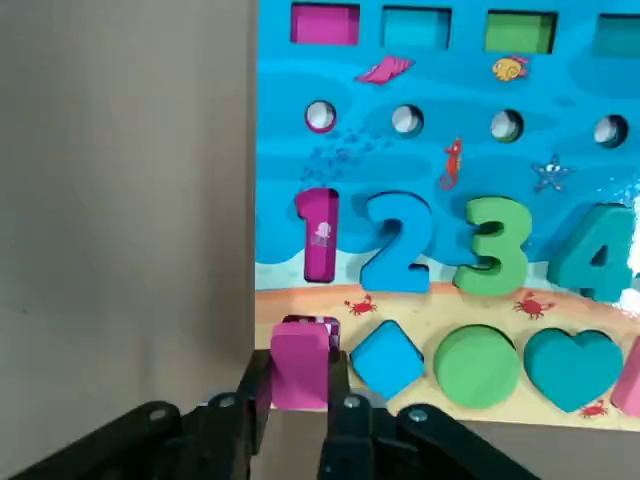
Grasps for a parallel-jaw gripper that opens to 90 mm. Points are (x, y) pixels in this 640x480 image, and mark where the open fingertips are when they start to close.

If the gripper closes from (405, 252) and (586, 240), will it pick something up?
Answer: No

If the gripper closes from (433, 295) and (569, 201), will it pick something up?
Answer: No

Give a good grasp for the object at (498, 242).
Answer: [[486, 330], [504, 154]]

